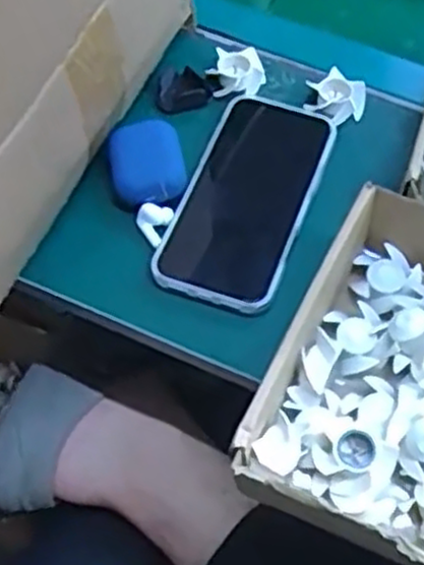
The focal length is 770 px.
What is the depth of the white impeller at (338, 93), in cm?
58.2
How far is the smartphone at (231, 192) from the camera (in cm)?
53.0
